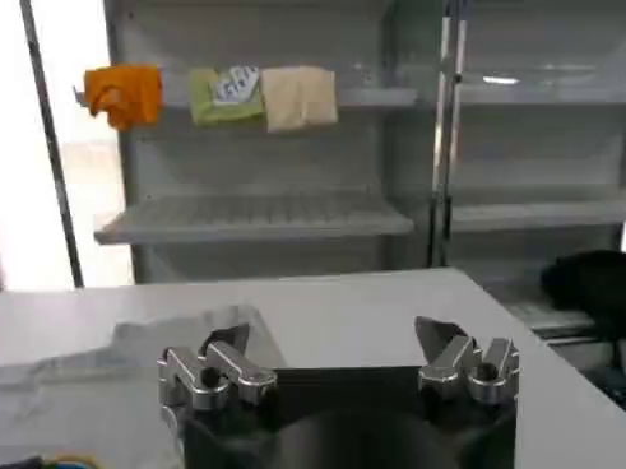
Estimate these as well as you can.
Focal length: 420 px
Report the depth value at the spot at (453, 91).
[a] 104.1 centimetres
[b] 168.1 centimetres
a
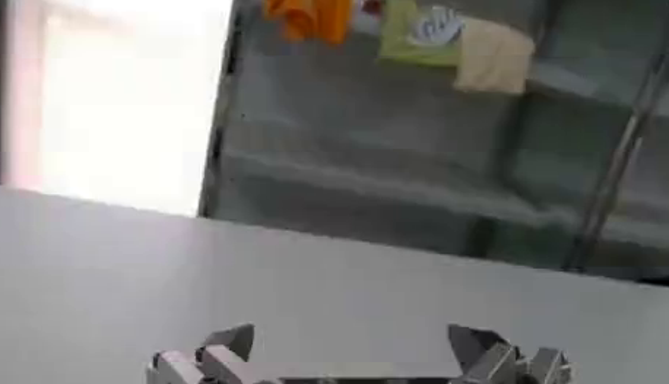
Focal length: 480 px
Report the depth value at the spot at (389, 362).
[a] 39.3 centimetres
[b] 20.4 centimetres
a
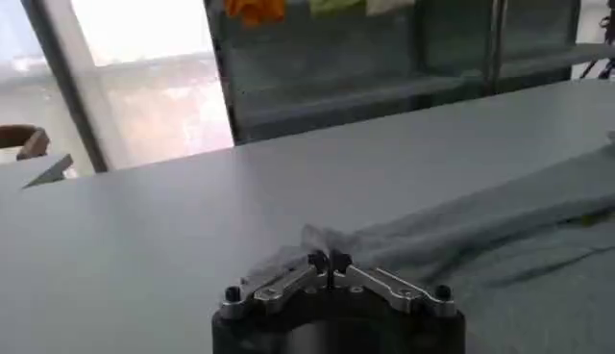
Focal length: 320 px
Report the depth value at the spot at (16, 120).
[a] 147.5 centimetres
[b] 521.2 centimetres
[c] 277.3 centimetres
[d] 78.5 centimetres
a
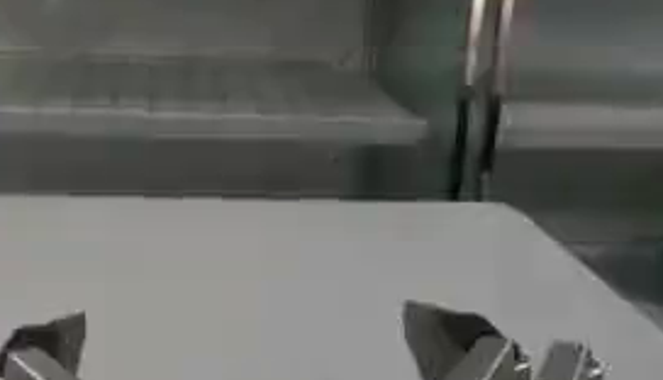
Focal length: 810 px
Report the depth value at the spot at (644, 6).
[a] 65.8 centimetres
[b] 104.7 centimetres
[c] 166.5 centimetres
c
